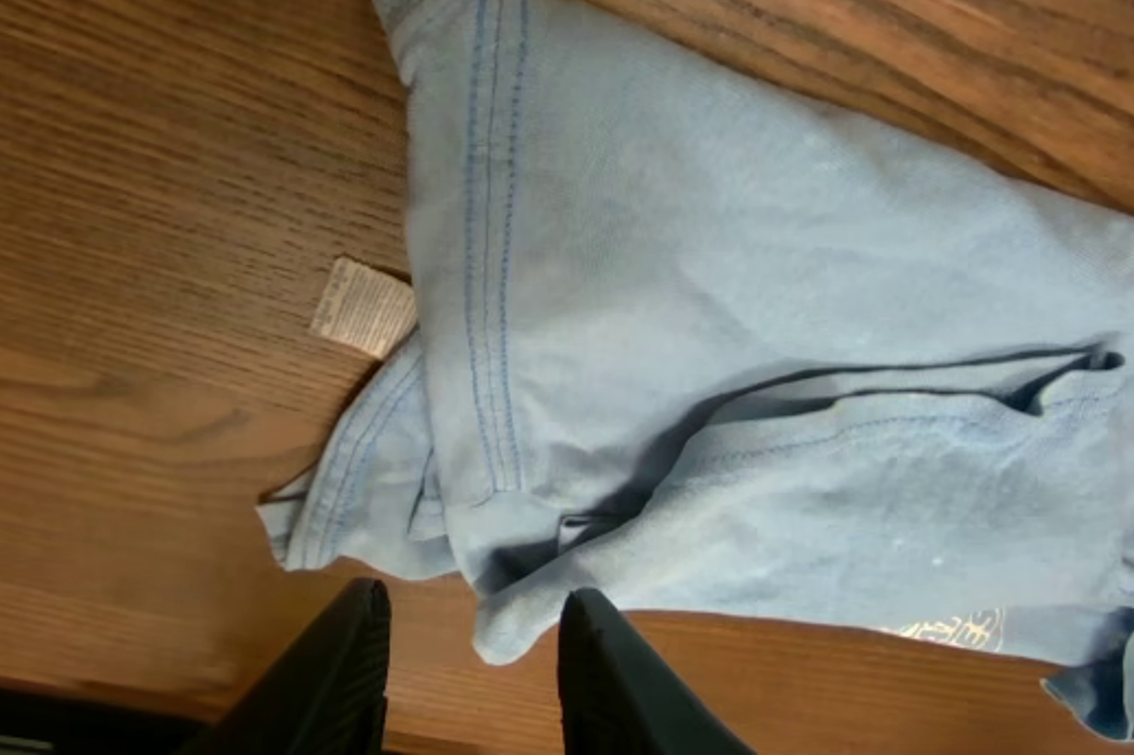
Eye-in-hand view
Prompt: If the frame stays fixed, which way must the picture move to put the blue cloth at 776,390 in the centre, right or left?
1) left 2) right
Response: 1) left

Prompt: Looking at a transparency of this image from the side where it reads correctly, is the tan label at 368,316 to the left or right?
1) left 2) right
Response: 1) left

